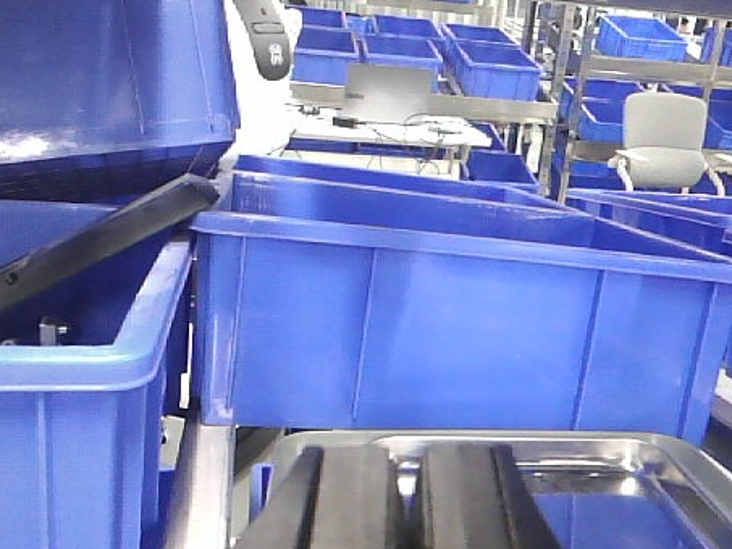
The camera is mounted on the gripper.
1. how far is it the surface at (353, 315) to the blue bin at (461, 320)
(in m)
about 0.091 m
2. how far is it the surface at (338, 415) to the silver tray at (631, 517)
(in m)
about 0.241 m
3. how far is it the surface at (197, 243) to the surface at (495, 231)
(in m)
about 0.456 m
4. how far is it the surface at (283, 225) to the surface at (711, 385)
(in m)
about 0.407 m
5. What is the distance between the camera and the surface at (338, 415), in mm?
about 663 mm
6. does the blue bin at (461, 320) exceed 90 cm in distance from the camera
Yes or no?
no
